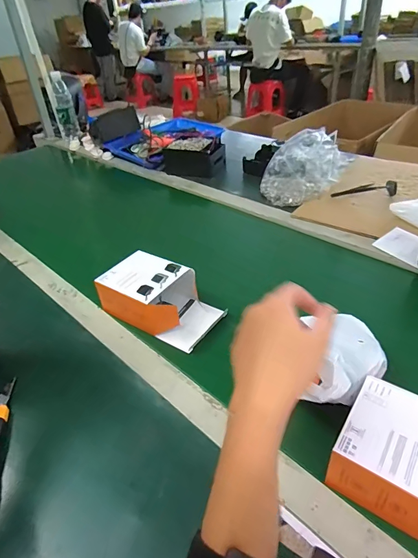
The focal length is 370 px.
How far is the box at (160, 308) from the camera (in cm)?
56.2
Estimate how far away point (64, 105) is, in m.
1.330
